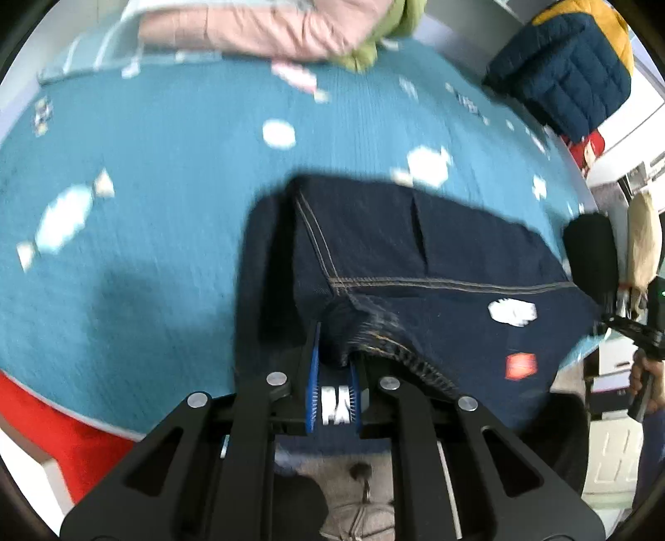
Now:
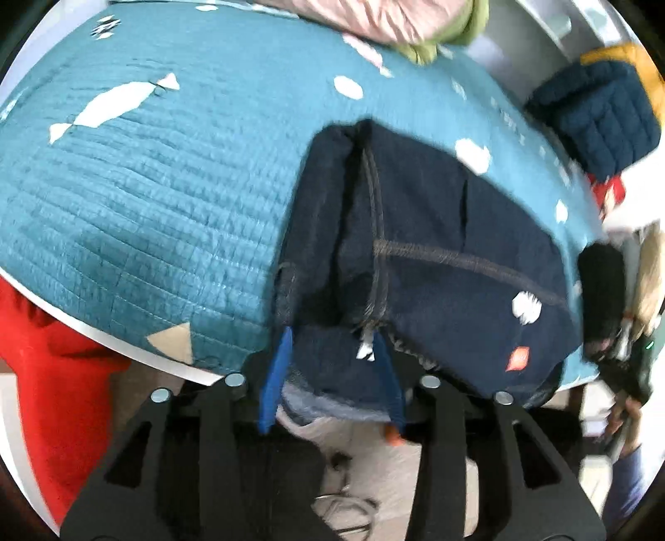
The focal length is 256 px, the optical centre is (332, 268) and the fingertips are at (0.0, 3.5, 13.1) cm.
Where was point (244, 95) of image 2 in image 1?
[173, 184]
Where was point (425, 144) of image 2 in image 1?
[364, 180]
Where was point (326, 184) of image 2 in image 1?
[265, 259]
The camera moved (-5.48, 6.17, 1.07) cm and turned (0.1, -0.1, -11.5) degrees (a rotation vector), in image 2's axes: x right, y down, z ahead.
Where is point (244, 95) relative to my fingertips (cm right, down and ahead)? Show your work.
In image 1: (173, 184)
Lens distortion: too large to triangulate
Estimated depth ≈ 21.5 cm
Right of the camera ≈ -9.3 cm
Down from the camera ≈ -18.4 cm
From the fingertips = (right, down, depth) - fingertips = (-9.3, -18.4, 21.5) - (0.0, 3.5, 13.1) = (-9.3, -21.9, 8.4) cm
Would the fingertips close on that exact spot? no
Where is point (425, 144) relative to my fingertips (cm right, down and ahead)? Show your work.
In image 1: (364, 180)
Lens distortion: too large to triangulate
Estimated depth ≈ 22.9 cm
Right of the camera ≈ 9.7 cm
Down from the camera ≈ -12.8 cm
From the fingertips = (right, down, depth) - fingertips = (9.7, -12.8, 22.9) - (0.0, 3.5, 13.1) = (9.7, -16.3, 9.8) cm
Would the fingertips close on that exact spot? no
